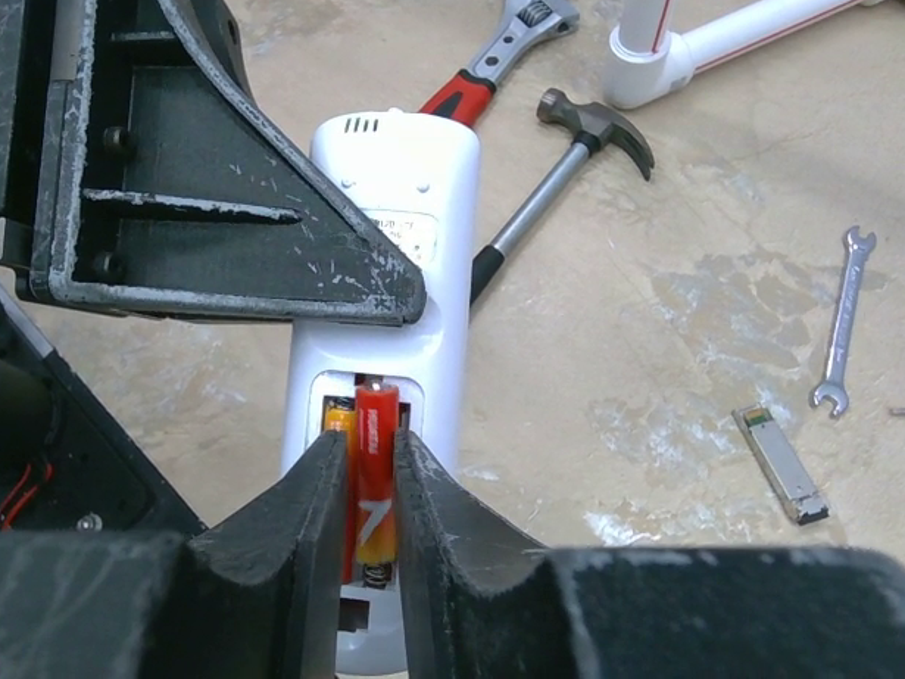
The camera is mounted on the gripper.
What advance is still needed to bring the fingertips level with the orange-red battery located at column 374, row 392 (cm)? 1.1
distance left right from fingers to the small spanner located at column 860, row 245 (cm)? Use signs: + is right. 26.2
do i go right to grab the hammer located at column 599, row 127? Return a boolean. True
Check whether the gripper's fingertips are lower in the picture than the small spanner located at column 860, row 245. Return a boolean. True
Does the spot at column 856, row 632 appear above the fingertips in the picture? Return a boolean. False
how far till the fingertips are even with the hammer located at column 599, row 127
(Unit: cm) 26.6
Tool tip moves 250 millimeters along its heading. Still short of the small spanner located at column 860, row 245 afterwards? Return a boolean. False
